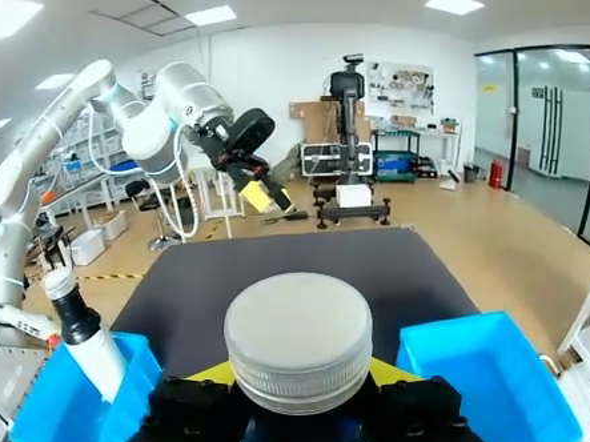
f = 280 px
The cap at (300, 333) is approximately 42 millimeters in width.
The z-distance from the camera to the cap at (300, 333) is 75 millimeters.
